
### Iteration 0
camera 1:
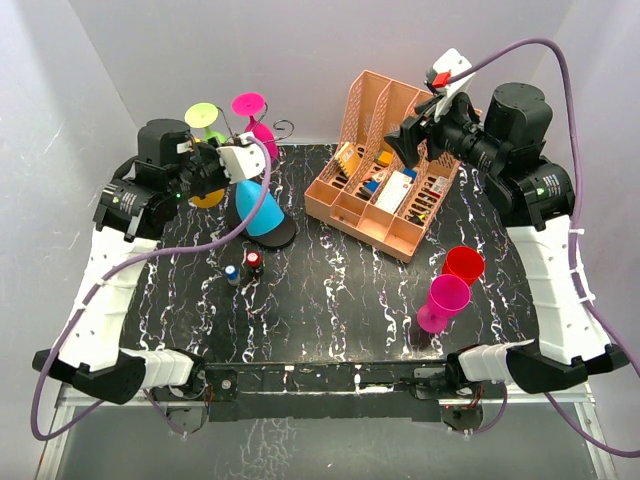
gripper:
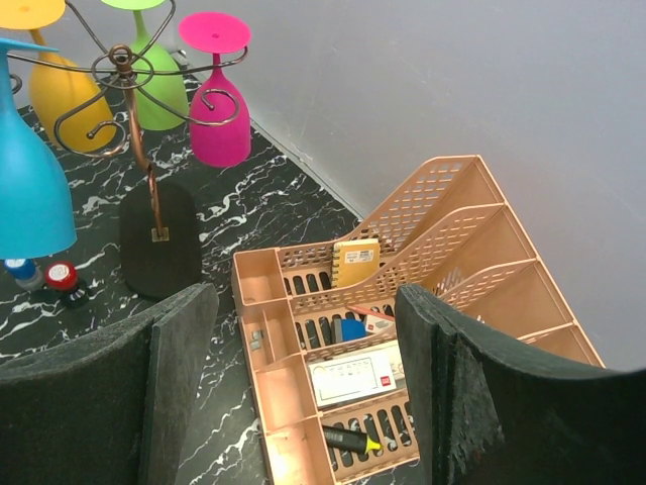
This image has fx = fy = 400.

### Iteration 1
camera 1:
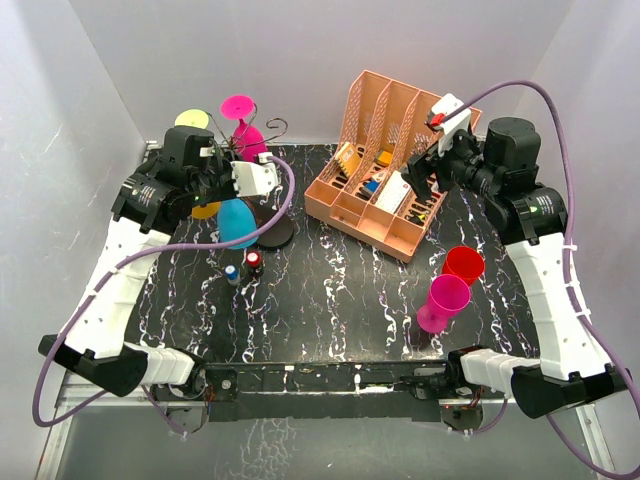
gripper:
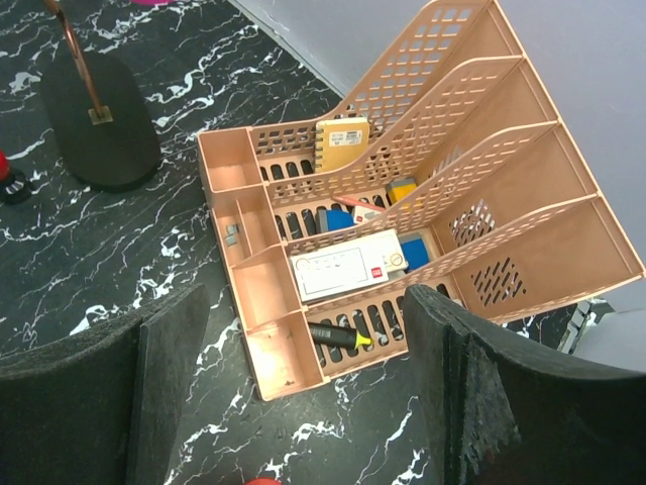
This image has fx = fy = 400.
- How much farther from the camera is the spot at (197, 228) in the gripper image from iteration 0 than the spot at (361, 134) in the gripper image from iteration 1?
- 101mm
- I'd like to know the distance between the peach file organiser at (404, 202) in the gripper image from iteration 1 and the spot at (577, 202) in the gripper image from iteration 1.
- about 171mm
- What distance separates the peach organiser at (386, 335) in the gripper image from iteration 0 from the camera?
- about 581mm
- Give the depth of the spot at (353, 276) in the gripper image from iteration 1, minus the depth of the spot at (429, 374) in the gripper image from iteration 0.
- 367mm
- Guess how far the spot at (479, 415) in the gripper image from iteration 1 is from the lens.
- about 86mm
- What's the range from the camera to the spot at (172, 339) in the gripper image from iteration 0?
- about 107mm
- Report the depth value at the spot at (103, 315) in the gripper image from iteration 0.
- about 574mm
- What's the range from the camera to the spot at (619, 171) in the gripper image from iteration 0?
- about 483mm
